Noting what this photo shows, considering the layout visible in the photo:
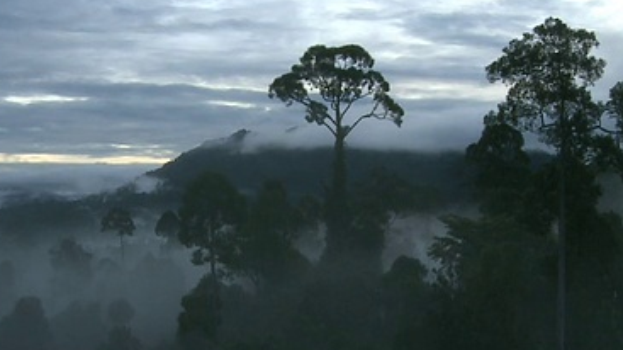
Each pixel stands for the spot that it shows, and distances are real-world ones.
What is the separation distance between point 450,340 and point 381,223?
14150 millimetres

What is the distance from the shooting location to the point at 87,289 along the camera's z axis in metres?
51.1

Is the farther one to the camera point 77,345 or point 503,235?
point 77,345

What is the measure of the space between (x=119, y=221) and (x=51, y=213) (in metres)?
19.6

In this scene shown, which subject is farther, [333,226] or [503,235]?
[333,226]

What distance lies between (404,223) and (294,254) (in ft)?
23.9

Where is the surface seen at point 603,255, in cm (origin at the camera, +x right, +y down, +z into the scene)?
(604, 167, 2159)

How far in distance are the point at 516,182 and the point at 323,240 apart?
19.5 metres

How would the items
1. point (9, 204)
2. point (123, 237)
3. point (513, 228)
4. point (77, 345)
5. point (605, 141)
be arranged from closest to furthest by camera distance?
point (605, 141) → point (513, 228) → point (77, 345) → point (123, 237) → point (9, 204)

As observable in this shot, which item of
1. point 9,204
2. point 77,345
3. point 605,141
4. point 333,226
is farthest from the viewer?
point 9,204

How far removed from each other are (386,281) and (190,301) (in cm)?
575

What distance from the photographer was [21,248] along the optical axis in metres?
61.9

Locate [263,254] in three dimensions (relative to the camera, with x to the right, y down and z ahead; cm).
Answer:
(-160, 266, 3432)

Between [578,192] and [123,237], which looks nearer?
[578,192]

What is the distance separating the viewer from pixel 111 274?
172 feet

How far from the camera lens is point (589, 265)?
22761 millimetres

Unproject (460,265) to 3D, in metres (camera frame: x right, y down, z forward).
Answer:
(3.96, 2.42, 27.44)

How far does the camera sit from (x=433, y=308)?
2364 cm

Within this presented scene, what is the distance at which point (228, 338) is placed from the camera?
31.5 metres

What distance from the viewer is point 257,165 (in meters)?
61.1

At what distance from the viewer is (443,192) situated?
40630 mm

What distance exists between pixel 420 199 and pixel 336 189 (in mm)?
6326

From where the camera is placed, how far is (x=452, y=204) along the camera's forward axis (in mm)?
39383
